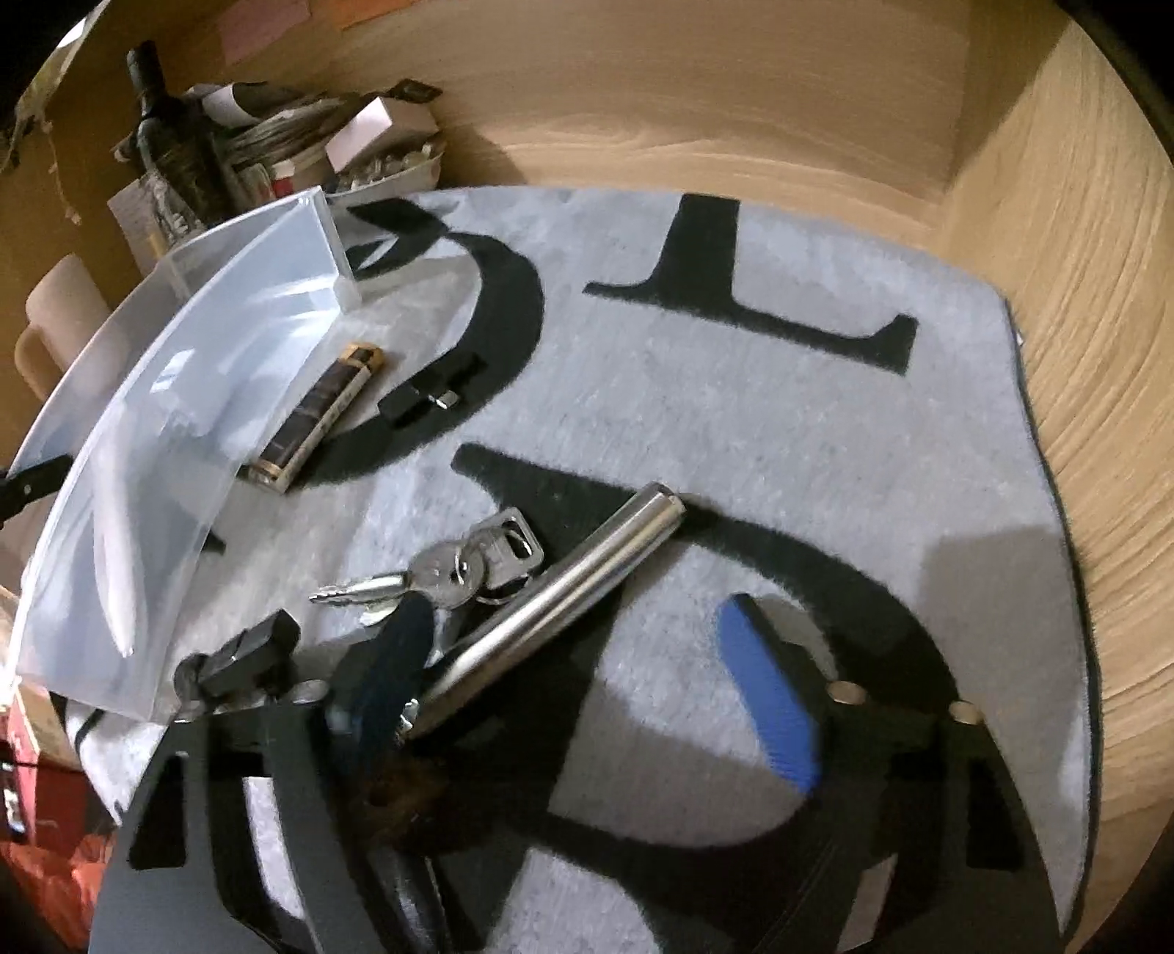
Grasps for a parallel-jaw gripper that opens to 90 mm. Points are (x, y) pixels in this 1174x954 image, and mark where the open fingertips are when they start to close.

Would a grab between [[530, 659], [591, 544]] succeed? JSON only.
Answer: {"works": false, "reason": "too_narrow"}

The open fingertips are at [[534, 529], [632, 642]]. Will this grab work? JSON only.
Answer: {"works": true}

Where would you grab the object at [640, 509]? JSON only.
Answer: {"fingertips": [[519, 555], [609, 647]]}

